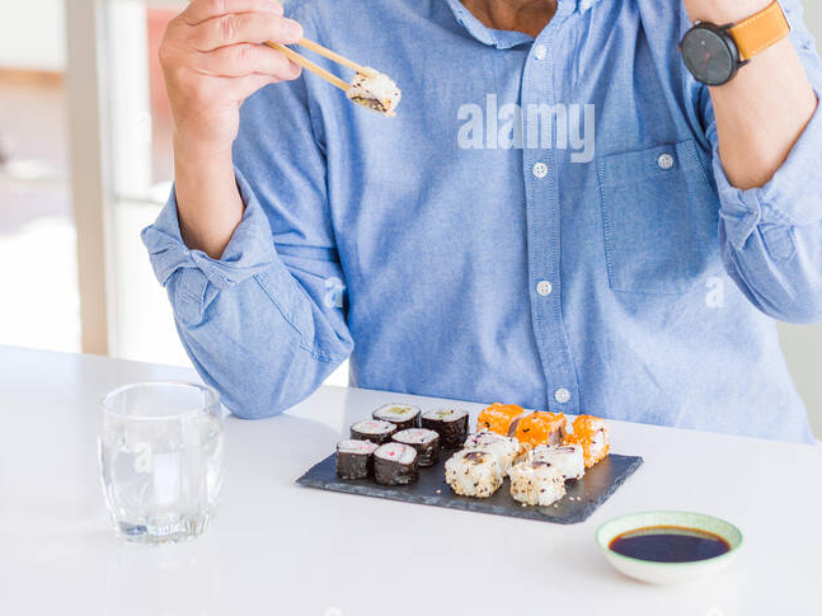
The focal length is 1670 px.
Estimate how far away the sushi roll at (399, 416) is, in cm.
143.7
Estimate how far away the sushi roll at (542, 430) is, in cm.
138.4
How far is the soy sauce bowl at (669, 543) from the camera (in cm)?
120.5
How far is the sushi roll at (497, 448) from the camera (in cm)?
135.4
